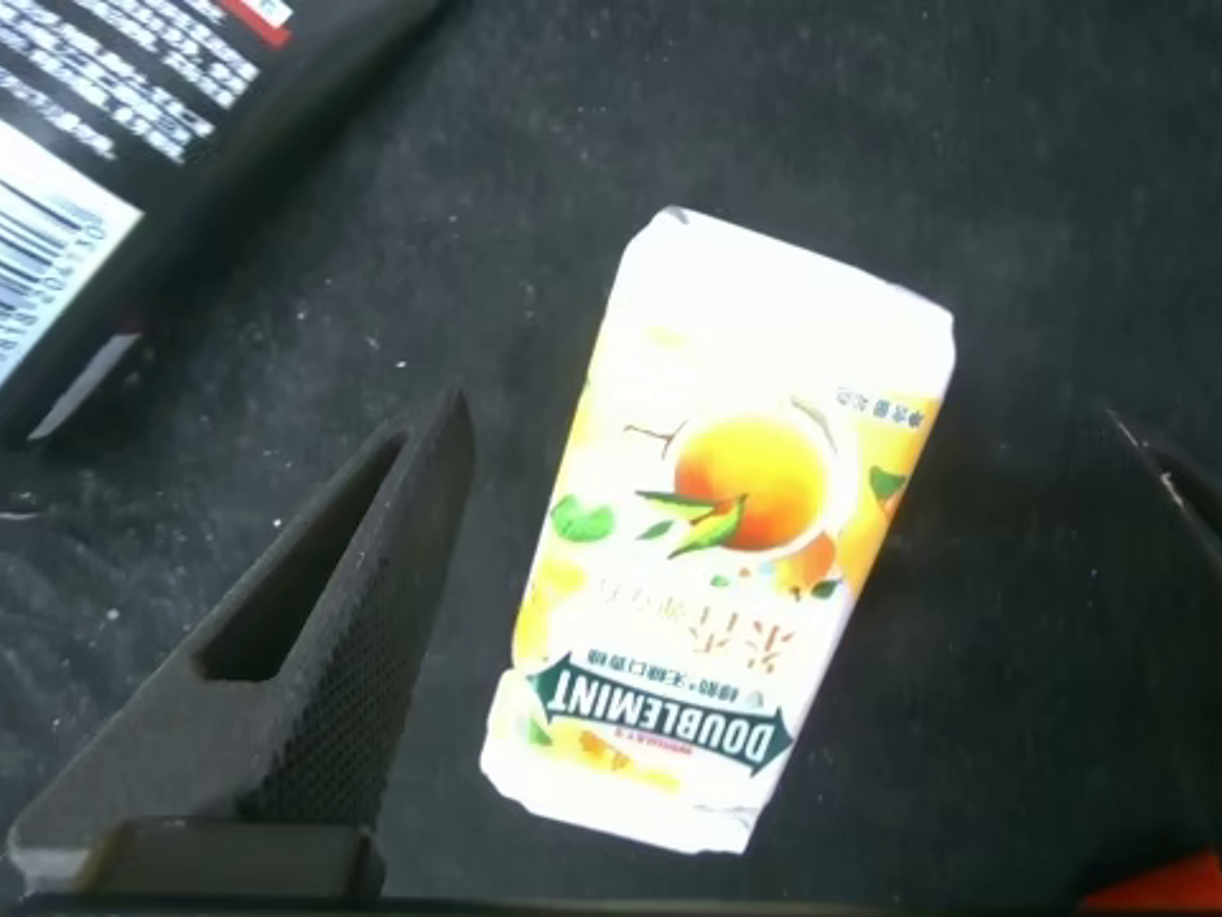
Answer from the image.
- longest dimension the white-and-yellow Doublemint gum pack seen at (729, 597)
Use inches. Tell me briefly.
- End to end, the white-and-yellow Doublemint gum pack seen at (729, 597) spans about 3.2 in.
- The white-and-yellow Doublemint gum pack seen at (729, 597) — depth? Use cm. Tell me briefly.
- The white-and-yellow Doublemint gum pack seen at (729, 597) is at a depth of 10.4 cm.
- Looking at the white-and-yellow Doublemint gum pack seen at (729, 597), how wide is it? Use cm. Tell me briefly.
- The breadth of the white-and-yellow Doublemint gum pack seen at (729, 597) is about 4.0 cm.
